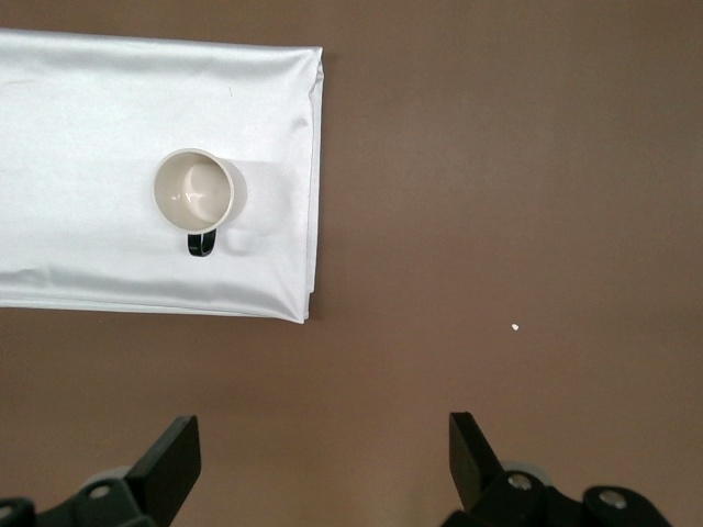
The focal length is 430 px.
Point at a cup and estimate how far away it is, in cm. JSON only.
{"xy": [199, 186], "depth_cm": 55.4}
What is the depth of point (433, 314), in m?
0.584
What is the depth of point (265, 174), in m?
0.550
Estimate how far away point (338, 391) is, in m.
0.602
